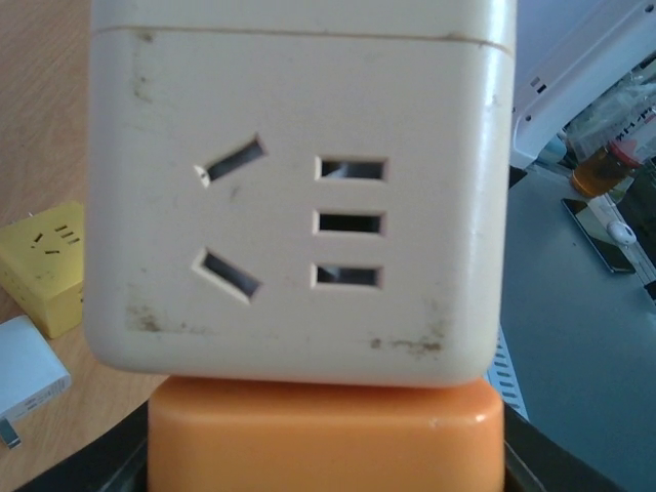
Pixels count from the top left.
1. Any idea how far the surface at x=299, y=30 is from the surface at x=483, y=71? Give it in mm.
A straight line from the surface at x=299, y=30 to the surface at x=483, y=71 would be 23 millimeters long.
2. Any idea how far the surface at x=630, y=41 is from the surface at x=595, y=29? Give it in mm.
A straight line from the surface at x=630, y=41 to the surface at x=595, y=29 would be 30 millimeters long.
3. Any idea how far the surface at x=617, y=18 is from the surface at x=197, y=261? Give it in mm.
A straight line from the surface at x=617, y=18 to the surface at x=197, y=261 would be 400 millimeters long.
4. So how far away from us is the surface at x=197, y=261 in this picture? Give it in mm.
The range from the camera to the surface at x=197, y=261 is 51 millimeters.
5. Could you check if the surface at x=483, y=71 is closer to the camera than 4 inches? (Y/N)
Y
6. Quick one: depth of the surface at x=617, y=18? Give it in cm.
The surface at x=617, y=18 has a depth from the camera of 31.2 centimeters.
